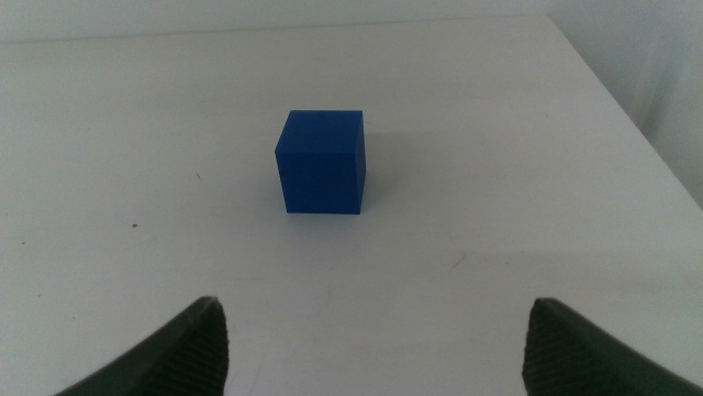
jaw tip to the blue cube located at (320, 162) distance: 20.0 centimeters.
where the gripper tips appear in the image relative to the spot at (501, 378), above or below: Above.
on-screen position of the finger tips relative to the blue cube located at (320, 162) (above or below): Below.
